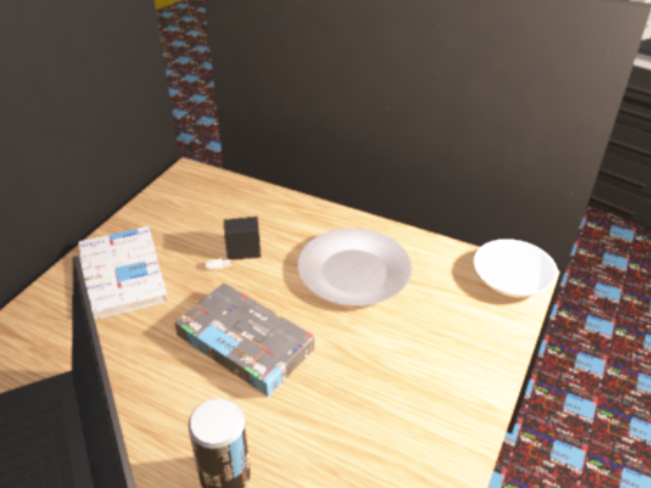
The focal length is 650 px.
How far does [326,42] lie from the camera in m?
1.24

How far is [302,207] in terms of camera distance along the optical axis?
1.26 meters

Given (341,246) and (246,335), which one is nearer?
(246,335)

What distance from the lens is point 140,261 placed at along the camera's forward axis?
1110 mm

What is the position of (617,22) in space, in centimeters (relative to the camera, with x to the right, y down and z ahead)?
(44.0, -33.6, 99.7)

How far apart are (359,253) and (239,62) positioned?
51.8 centimetres

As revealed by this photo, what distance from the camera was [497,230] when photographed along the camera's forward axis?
132.7 cm

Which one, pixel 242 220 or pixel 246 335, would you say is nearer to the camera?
pixel 246 335

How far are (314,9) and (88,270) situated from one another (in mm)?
635

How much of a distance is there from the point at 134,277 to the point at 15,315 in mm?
200

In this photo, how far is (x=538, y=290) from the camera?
1.07 meters

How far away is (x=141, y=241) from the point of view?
115.0 cm

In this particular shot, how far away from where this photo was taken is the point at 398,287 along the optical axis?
107.0 centimetres

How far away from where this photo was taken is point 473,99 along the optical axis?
1.18 m

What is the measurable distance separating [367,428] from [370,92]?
0.66 metres

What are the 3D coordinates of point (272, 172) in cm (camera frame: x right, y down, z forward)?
(-12.6, -16.8, 151.6)

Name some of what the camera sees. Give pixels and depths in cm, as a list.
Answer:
- book (121,271): 109.0 cm
- bowl (515,267): 112.8 cm
- laptop (23,468): 82.2 cm
- plate (355,266): 112.7 cm
